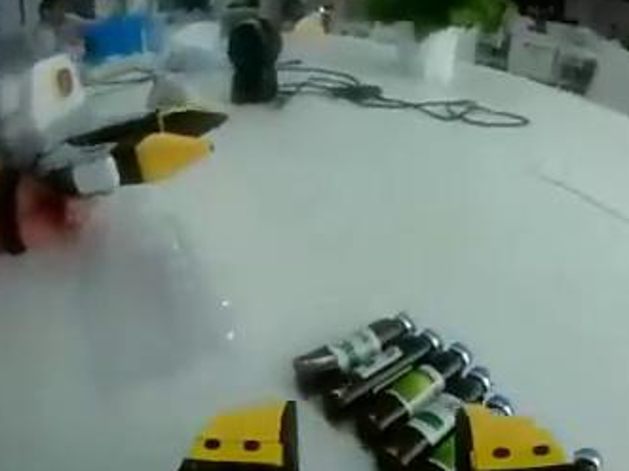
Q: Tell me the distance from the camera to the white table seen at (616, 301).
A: Roughly 22.9 centimetres.
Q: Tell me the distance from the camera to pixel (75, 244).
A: Roughly 30.6 centimetres.
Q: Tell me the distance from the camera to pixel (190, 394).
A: Roughly 19.2 centimetres.
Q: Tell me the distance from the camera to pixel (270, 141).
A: Roughly 49.2 centimetres.
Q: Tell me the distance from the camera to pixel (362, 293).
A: Roughly 25.7 centimetres.
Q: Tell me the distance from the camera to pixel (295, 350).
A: Roughly 21.8 centimetres.
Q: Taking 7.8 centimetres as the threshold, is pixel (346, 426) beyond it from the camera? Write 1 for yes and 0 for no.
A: 1
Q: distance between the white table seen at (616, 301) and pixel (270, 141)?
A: Roughly 41.4 centimetres.
